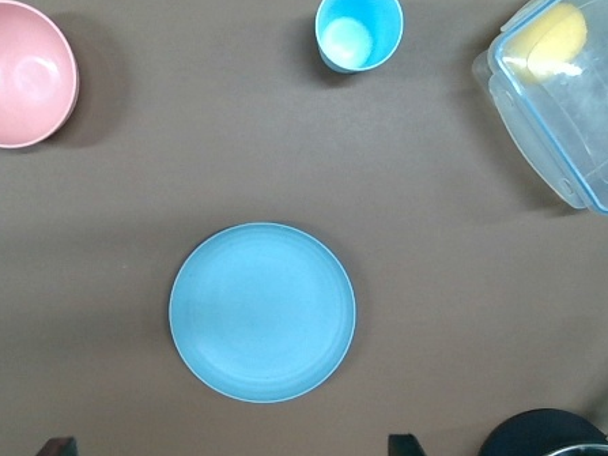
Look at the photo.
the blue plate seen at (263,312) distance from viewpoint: 0.582 metres.
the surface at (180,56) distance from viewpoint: 0.549 metres.
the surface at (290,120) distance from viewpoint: 0.563 metres.
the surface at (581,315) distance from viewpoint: 0.606 metres.
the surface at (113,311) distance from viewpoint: 0.576 metres.
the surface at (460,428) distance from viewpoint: 0.615 metres.
